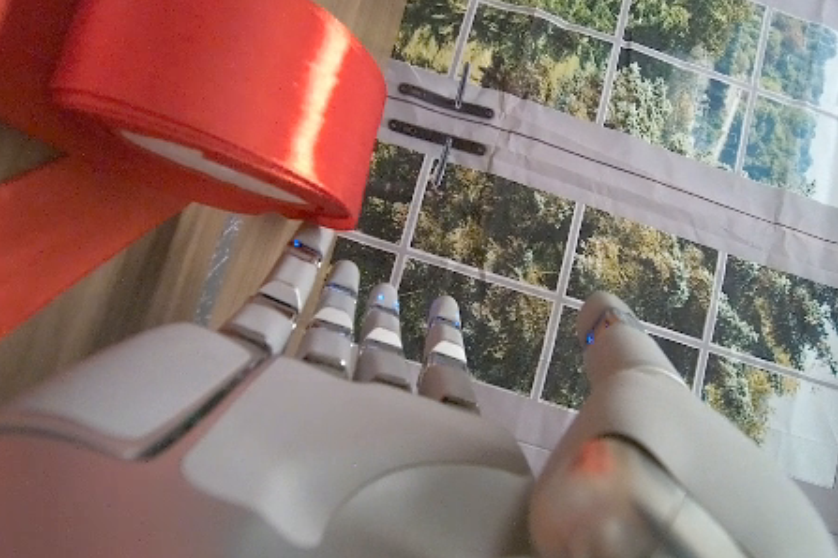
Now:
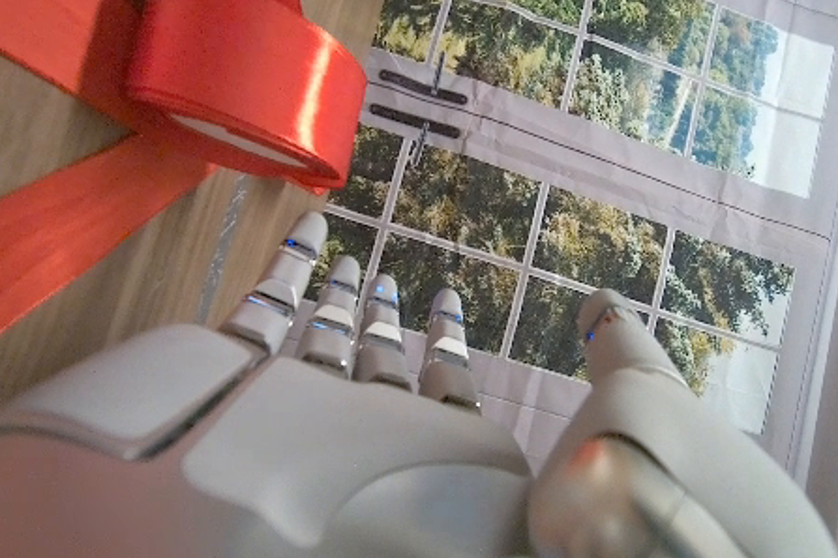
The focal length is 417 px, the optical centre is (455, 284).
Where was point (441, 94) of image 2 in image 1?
[465, 108]
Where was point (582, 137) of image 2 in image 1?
[619, 153]
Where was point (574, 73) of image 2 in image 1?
[611, 84]
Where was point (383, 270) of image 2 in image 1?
[402, 299]
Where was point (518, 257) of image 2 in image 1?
[551, 285]
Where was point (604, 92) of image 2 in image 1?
[644, 104]
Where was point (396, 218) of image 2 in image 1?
[416, 242]
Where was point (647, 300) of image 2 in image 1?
[697, 333]
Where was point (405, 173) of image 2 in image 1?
[426, 193]
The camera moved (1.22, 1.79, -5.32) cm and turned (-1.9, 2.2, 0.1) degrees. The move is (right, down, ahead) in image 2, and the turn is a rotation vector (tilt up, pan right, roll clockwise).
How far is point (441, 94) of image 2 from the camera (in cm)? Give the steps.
In image 1: (465, 108)
Lens distortion: small, but non-square pixels can throw off triangulation
Depth by eye ~ 57.4 cm
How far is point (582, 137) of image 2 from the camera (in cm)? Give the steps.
In image 1: (619, 153)
Lens distortion: small, but non-square pixels can throw off triangulation
Depth by eye ~ 59.2 cm
